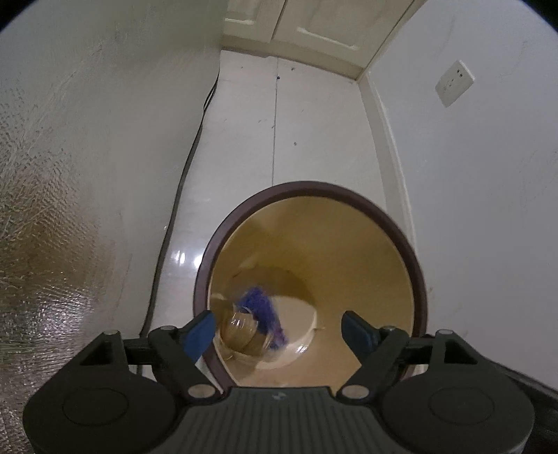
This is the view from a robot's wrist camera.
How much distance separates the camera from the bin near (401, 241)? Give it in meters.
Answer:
Somewhere near 0.286 meters.
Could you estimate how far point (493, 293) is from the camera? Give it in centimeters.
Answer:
I'd estimate 33.5 centimeters.
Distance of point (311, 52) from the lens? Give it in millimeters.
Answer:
Depth: 696 millimeters.
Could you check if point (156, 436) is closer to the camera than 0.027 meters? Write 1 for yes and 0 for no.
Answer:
0
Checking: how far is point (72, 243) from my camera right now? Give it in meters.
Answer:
Somewhere near 0.148 meters.
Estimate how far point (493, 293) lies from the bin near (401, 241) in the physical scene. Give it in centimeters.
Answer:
~24.8 centimeters
